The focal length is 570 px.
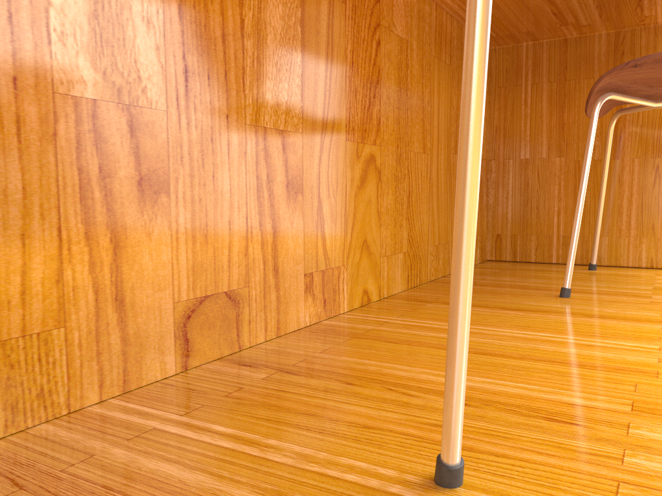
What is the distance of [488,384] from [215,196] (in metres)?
0.33

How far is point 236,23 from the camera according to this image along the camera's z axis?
629 mm

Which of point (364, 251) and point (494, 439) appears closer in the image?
point (494, 439)

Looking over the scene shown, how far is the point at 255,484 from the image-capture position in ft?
1.15

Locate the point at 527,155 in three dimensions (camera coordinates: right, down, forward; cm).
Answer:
(50, -23, 146)

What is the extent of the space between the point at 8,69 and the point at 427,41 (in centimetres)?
86

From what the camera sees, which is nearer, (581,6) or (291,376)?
(291,376)

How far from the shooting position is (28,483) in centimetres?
35

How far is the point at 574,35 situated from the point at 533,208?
426 millimetres

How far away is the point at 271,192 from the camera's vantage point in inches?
27.3

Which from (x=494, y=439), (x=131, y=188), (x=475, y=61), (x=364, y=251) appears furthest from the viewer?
(x=364, y=251)

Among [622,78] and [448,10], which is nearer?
[622,78]

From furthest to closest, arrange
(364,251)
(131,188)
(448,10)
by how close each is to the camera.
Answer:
(448,10), (364,251), (131,188)

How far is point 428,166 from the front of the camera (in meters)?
1.14

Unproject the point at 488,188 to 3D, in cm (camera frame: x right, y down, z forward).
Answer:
(42, -16, 152)

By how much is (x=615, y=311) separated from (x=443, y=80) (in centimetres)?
59

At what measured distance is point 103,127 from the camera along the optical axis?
49 centimetres

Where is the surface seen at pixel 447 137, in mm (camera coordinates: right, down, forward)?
(251, -237, 1232)

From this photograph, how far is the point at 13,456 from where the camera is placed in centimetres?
39

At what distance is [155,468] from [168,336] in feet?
0.65

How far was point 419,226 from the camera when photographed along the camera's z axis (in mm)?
1113

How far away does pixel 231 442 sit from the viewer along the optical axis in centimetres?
41

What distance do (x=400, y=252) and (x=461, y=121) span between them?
2.47 feet
